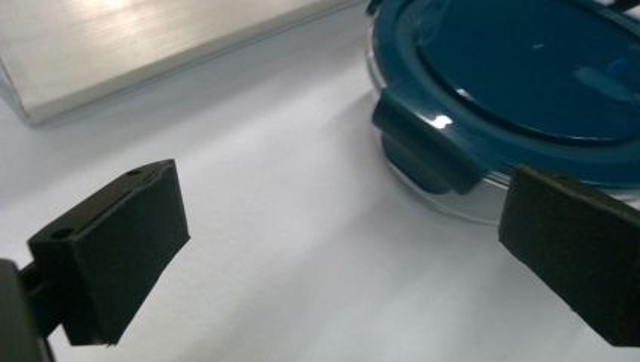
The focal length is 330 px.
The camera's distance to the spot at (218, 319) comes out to 14 centimeters.
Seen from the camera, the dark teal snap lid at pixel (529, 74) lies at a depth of 13 centimeters.
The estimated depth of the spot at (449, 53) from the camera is 14 centimeters.
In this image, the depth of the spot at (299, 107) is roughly 21 centimeters.
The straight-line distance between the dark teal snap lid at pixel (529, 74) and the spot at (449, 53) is 3 centimeters.
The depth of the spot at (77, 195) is 16 centimeters.
